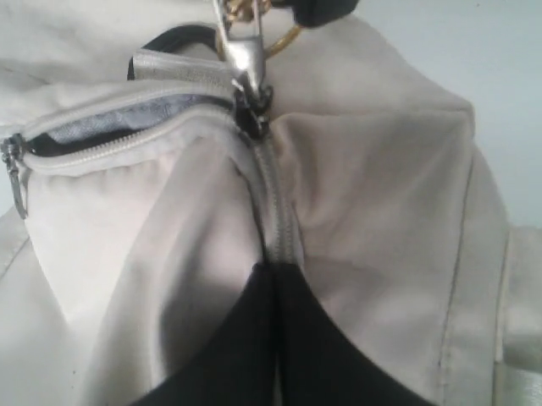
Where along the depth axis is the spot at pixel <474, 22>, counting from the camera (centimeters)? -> Approx. 39.1 cm
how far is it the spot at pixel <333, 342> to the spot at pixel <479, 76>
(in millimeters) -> Approx. 342 mm
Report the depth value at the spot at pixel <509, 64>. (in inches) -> Approx. 13.9 in
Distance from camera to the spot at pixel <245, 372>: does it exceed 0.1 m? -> No
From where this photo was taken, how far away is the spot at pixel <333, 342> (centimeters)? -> Approx. 7.8 cm
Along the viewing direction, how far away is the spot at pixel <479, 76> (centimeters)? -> Approx. 35.3 cm
